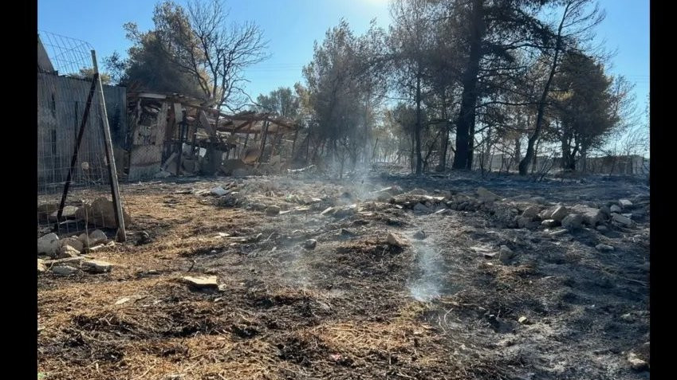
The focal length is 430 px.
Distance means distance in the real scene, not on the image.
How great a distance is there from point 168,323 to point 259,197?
21.6ft

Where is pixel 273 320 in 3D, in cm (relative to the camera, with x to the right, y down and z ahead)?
(-47, 96, 317)

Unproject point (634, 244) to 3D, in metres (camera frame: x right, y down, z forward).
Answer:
(3.63, 0.67, 5.25)

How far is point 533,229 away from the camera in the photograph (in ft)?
20.1

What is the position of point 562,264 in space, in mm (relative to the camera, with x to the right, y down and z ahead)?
(2415, 799, 4619)

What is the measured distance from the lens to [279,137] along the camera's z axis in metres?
22.5

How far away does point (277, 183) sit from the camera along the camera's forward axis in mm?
12782

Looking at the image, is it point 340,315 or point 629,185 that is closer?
point 340,315

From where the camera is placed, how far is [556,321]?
130 inches

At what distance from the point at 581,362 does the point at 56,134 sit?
6562mm

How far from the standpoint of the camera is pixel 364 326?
3.13 meters

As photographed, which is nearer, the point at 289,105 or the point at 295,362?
the point at 295,362

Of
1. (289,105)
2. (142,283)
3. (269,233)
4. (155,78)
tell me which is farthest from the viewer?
(289,105)

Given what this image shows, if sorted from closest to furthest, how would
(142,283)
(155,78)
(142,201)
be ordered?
(142,283), (142,201), (155,78)

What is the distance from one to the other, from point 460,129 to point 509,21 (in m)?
4.46

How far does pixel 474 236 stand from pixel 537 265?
1269 mm

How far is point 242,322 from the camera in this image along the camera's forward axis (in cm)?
312

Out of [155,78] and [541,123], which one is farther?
[155,78]

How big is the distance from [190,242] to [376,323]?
3.46 metres

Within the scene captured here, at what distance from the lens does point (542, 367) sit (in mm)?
2610

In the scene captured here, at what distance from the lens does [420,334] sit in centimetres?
299

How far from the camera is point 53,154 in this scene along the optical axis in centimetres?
605

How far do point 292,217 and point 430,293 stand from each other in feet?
12.6
